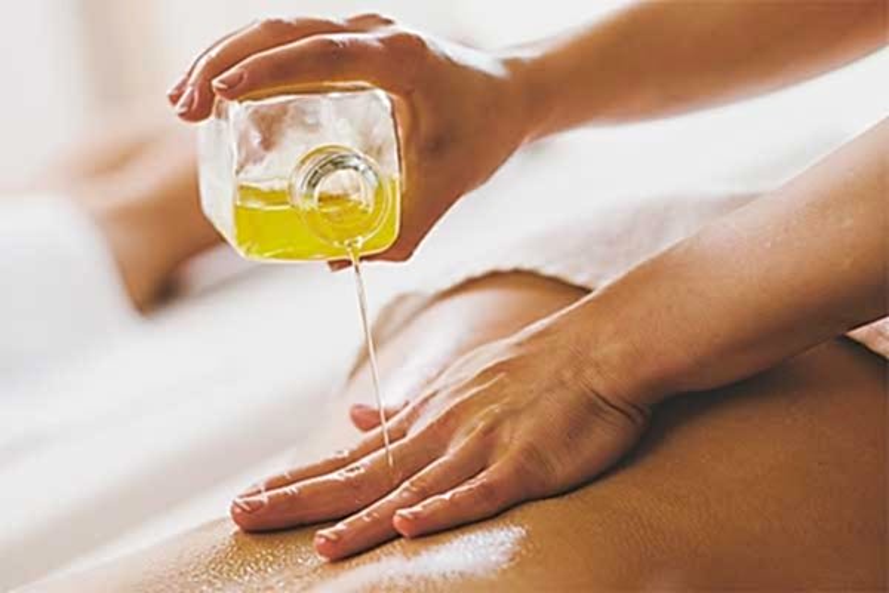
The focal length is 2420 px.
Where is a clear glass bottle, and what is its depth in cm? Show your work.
Location: (303, 175)
Endpoints: (200, 172), (399, 177)
Size in the image = √((399 − 200)² + (177 − 172)²) = 199 px
Physical size ≈ 7.5 cm
Depth = focal length × physical size / size in the image = 2420 × 7.5 / 199 = 91.2 cm
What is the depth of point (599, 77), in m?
1.027
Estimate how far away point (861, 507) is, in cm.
84.0
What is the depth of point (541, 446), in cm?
86.0
